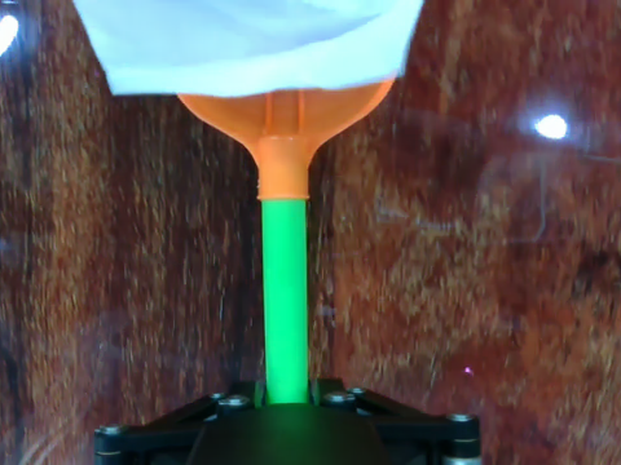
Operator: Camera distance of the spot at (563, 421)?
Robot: Roughly 33.1 cm from the viewpoint.
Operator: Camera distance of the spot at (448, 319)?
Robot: The depth is 32.0 cm.
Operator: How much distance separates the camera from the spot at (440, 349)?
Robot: The camera is 32.5 cm from the spot at (440, 349).
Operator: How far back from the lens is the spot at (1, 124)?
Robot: Close to 30.7 cm.
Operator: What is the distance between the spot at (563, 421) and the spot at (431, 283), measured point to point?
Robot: I'd say 11.0 cm.
